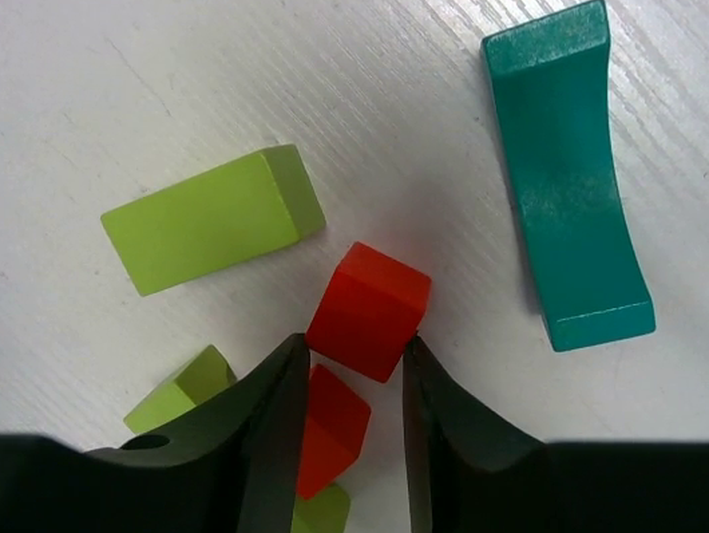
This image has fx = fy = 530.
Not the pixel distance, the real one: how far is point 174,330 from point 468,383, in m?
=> ~0.097 metres
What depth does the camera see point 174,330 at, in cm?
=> About 17.5 centimetres from the camera.
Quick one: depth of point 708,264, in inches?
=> I'd estimate 5.3 inches.
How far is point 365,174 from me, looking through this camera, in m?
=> It's 0.147 metres away.
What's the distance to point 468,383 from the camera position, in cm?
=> I'd estimate 16.0 centimetres.
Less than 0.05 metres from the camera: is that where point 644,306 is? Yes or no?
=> no
